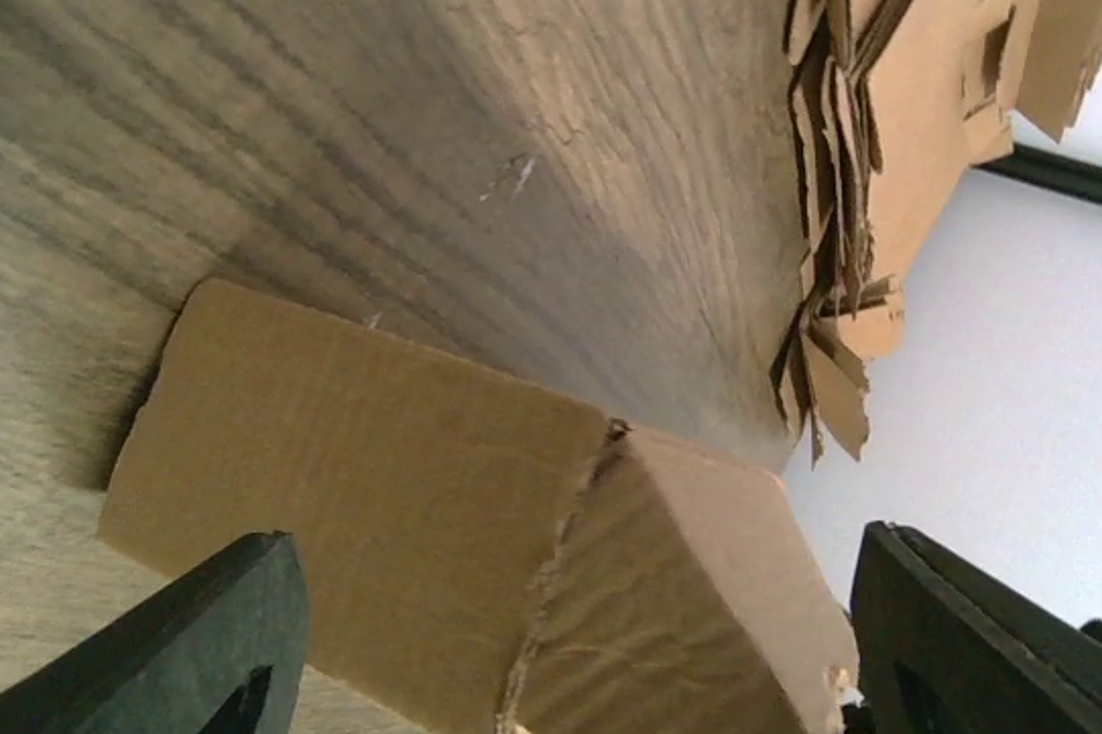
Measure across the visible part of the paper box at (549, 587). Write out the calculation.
True span ~ 13.1 cm
Edge pixels: (132, 432), (837, 694)
Apparent span = sqrt((837 - 132)**2 + (694 - 432)**2) = 752 px
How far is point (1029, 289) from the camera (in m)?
0.815
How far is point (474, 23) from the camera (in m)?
0.192
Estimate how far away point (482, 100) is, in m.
0.205
